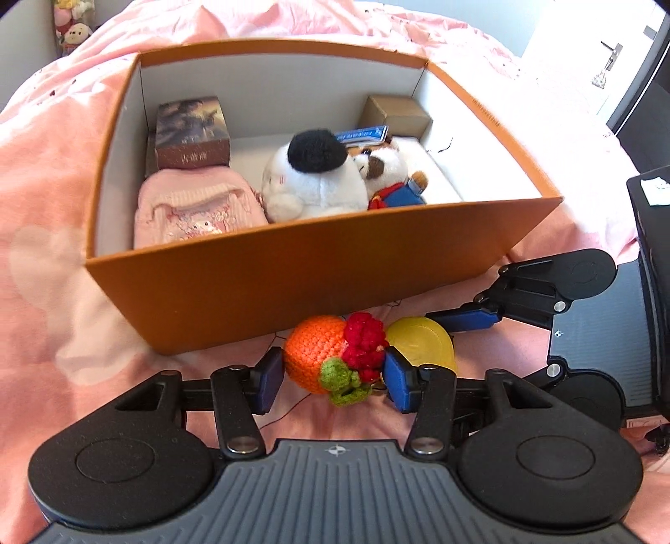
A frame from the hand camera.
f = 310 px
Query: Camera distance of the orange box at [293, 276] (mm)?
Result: About 143mm.
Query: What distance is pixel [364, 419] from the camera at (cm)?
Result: 18.8cm or so.
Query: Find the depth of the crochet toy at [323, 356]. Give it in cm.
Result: Around 14.3cm.
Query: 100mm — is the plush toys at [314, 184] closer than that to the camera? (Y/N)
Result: N
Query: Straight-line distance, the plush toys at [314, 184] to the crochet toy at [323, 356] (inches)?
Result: Just about 3.8in.
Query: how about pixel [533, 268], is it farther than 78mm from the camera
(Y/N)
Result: Y
